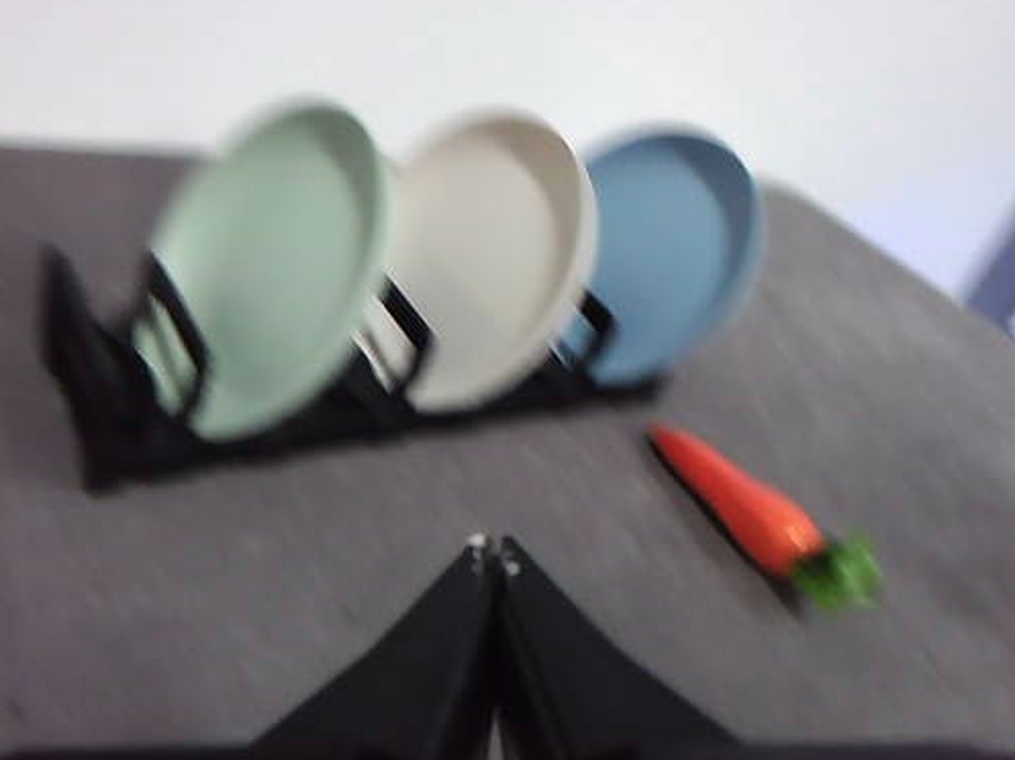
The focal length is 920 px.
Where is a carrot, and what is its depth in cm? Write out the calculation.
Pixel: (760, 517)
Edge pixels: (740, 548), (775, 491)
Size in pixels = sqrt((775 - 740)**2 + (548 - 491)**2) = 67 px
Actual size ~ 4.1 cm
Distance from the camera = focal length * actual size / size in pixels = 920 * 4.1 / 67 = 56.3 cm
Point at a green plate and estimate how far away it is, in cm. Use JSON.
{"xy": [270, 238], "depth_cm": 52.6}
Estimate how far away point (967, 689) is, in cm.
52.4
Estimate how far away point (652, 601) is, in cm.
50.7
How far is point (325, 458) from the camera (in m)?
0.529
